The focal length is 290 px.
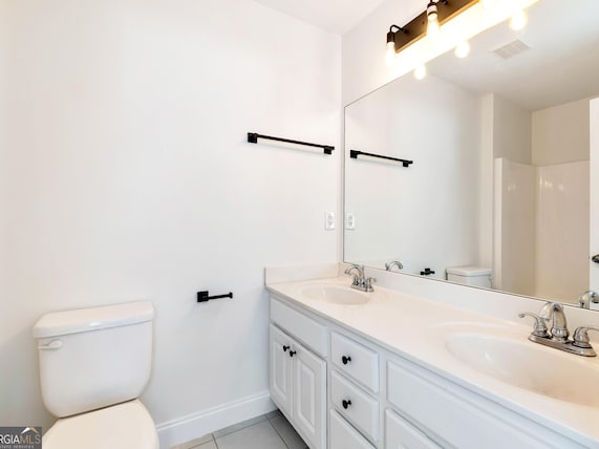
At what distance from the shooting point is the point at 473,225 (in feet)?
4.22

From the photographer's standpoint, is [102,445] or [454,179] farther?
[454,179]

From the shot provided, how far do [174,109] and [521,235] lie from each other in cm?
173

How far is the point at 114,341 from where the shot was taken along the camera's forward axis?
1.25 m

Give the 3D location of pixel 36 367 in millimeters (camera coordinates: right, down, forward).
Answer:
(-1143, 623, 1308)

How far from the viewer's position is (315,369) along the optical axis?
4.31 ft

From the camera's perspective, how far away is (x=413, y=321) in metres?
1.12

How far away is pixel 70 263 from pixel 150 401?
0.79 meters

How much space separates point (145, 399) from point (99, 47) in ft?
5.69

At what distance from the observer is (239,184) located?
171cm

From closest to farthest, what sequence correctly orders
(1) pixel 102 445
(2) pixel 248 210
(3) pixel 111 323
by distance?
1. (1) pixel 102 445
2. (3) pixel 111 323
3. (2) pixel 248 210

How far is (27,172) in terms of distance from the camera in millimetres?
1291

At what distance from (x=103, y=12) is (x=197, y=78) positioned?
0.47 meters

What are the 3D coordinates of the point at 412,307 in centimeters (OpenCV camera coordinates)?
(52, 38, 131)

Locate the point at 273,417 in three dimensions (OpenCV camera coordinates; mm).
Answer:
(-156, 1175, 1776)

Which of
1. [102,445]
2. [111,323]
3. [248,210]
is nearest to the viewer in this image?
[102,445]

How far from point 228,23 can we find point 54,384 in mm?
1931

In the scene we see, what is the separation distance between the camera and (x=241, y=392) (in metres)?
1.75

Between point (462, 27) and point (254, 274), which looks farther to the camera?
point (254, 274)

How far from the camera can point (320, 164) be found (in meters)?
1.98

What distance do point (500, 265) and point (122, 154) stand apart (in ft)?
5.90

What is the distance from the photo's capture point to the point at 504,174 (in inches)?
46.0

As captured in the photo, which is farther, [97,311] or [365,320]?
[97,311]
